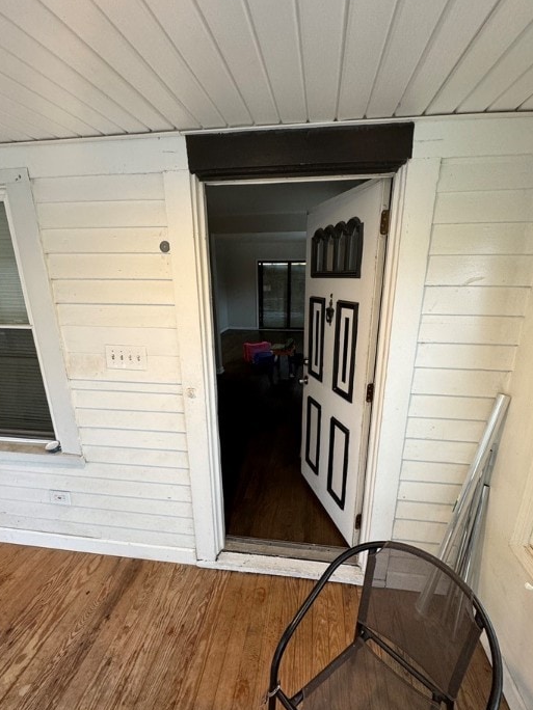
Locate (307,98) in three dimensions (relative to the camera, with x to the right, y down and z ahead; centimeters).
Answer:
(14, -87, 110)

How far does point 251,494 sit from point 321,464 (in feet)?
2.06

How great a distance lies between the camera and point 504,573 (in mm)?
1167

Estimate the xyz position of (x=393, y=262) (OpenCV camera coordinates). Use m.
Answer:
(0.54, -0.39, 1.32)

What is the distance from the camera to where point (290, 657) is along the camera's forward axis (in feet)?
4.27

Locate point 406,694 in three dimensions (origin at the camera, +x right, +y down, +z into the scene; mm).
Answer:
(460, 1115, 925)

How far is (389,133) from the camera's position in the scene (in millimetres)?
1223

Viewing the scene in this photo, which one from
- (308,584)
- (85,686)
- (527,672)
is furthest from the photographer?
(308,584)

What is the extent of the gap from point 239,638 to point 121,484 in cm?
99

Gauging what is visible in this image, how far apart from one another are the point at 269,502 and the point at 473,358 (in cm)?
165

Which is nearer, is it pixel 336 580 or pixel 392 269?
pixel 392 269

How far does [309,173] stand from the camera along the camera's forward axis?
53.5 inches

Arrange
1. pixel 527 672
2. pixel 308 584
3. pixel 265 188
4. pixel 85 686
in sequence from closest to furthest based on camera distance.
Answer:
pixel 527 672, pixel 85 686, pixel 308 584, pixel 265 188

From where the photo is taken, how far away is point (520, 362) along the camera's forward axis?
1221 millimetres

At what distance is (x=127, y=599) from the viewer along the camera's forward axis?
1.59 meters

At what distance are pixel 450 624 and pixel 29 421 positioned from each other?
7.26 feet

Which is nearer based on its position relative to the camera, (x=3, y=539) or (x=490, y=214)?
(x=490, y=214)

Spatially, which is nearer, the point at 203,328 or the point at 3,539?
the point at 203,328

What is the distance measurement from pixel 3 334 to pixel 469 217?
92.3 inches

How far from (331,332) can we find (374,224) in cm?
64

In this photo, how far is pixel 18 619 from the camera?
151cm

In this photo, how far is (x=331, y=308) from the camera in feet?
6.15

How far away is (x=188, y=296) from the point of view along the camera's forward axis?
4.78ft
